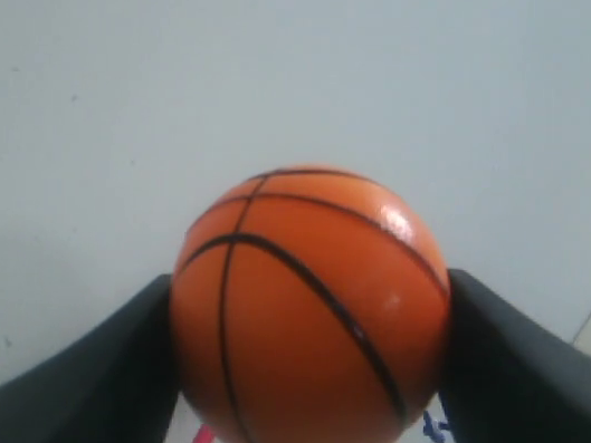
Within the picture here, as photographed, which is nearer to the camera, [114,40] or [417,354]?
[417,354]

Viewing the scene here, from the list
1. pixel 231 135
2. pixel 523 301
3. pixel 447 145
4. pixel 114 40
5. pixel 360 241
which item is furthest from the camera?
pixel 523 301

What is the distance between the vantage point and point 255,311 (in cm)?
10.7

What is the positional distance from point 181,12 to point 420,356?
11.8 centimetres

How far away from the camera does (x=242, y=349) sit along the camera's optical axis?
10.8 cm

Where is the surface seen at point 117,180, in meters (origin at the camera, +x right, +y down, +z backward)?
(-0.052, -0.012, -0.163)

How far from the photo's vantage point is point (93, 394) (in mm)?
73

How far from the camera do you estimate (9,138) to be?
5.49 inches

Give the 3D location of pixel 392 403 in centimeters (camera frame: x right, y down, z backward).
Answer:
(1.9, 3.6, -11.1)

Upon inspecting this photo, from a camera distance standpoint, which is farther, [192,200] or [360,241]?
[192,200]

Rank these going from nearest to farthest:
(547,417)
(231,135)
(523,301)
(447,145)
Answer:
(547,417), (231,135), (447,145), (523,301)

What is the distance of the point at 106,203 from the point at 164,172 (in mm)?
20

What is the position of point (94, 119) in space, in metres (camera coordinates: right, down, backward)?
(-0.055, -0.028, -0.152)

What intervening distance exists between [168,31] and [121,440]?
117mm

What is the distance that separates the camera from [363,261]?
107 millimetres

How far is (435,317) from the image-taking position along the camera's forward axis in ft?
0.36

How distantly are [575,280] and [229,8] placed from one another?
0.42 m

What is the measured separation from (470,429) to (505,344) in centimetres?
2.4

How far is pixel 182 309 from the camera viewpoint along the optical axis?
0.11m

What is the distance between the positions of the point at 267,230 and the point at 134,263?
8.0 centimetres

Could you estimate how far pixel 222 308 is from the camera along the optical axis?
0.353 feet

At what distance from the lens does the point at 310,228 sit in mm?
109

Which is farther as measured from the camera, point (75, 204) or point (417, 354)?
point (75, 204)
